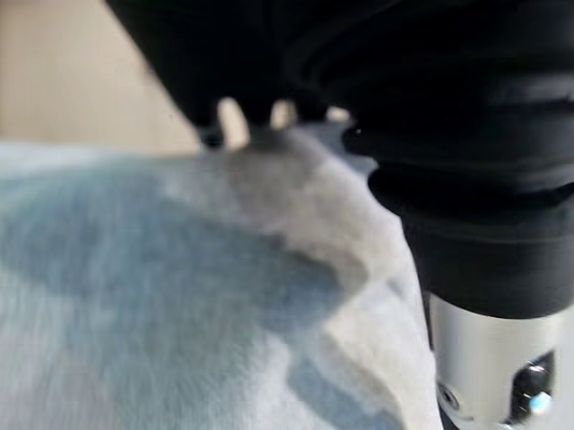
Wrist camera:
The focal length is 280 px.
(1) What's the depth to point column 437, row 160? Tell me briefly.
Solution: In this image, the depth of point column 437, row 160 is roughly 6.1cm.
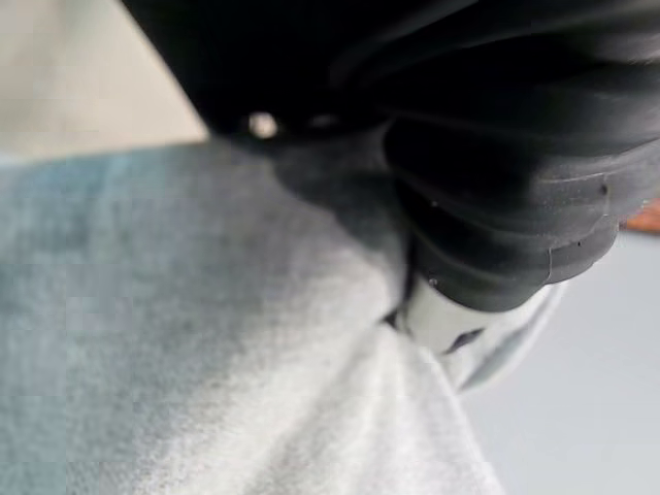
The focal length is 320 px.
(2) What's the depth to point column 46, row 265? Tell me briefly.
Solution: In this image, the depth of point column 46, row 265 is roughly 8.3cm.
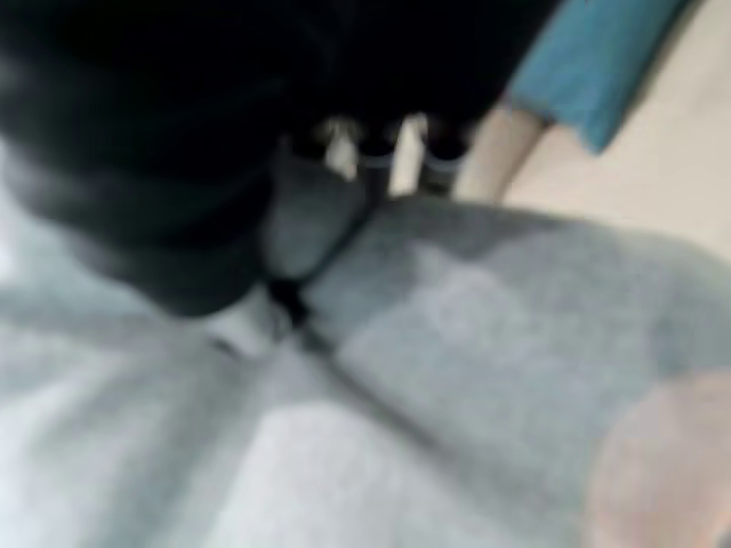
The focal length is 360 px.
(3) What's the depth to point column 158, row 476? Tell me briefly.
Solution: In this image, the depth of point column 158, row 476 is roughly 8.9cm.
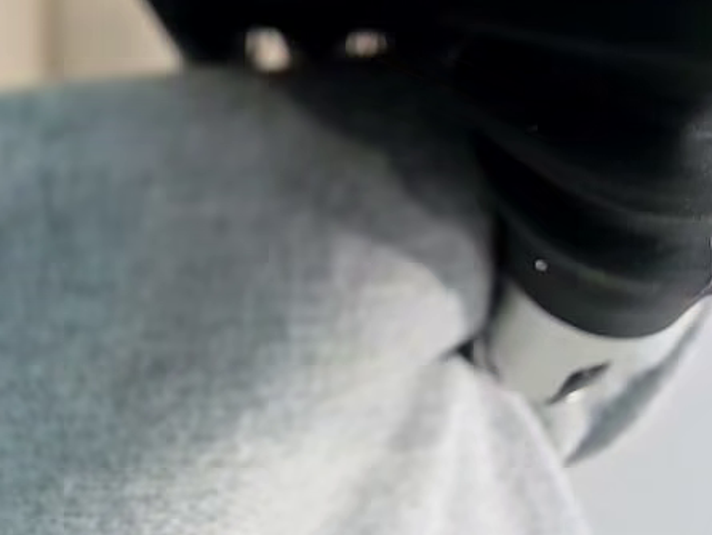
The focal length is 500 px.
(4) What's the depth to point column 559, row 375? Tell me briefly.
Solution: In this image, the depth of point column 559, row 375 is roughly 8.9cm.
